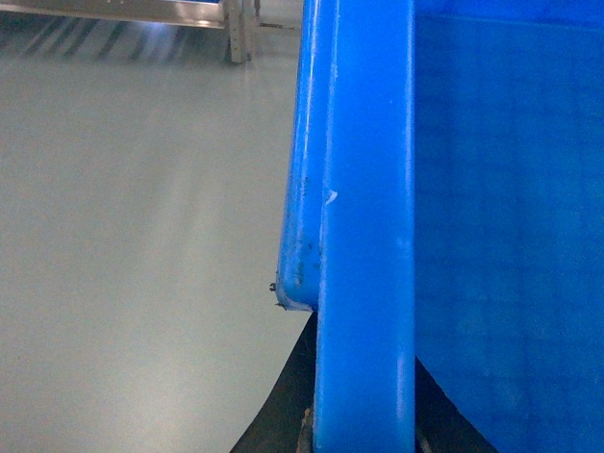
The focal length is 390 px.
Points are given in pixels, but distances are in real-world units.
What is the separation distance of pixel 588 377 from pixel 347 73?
9.39 inches

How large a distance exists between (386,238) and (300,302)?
0.068ft

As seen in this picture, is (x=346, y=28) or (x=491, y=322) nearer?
(x=346, y=28)

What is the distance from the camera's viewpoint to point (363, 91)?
71 millimetres

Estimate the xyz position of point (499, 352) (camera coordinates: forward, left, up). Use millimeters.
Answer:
(211, -110, -71)

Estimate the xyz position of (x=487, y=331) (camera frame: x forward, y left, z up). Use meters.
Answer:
(0.214, -0.104, -0.059)

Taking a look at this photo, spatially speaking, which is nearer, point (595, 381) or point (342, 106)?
point (342, 106)

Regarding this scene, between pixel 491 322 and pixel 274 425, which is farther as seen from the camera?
pixel 491 322

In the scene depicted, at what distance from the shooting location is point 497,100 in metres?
0.249

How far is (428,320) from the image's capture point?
0.711ft

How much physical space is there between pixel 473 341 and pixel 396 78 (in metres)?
0.186

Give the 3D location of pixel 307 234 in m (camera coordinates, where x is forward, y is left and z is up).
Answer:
(0.073, -0.001, -0.001)

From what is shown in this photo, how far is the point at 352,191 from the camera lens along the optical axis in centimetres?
6.7

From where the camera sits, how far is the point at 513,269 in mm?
223

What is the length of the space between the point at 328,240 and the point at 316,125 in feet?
0.077

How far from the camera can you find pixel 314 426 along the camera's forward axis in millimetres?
60

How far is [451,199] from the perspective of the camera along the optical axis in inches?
9.20

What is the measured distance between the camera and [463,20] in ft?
0.849

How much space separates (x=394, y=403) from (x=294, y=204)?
0.039 m

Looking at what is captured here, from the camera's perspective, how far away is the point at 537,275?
0.733 feet
